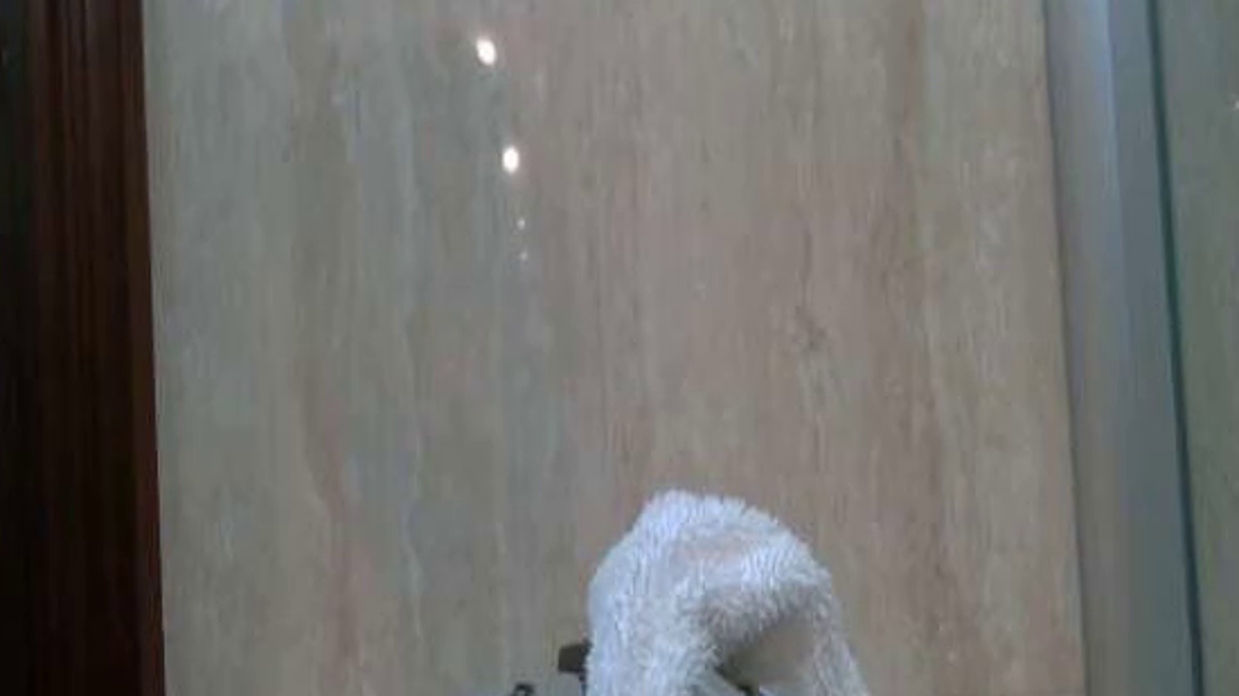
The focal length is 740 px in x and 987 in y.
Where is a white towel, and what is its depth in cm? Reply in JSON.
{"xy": [692, 593], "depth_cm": 16.9}
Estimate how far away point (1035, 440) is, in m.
0.371
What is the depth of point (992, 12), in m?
0.385
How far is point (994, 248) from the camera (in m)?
0.377
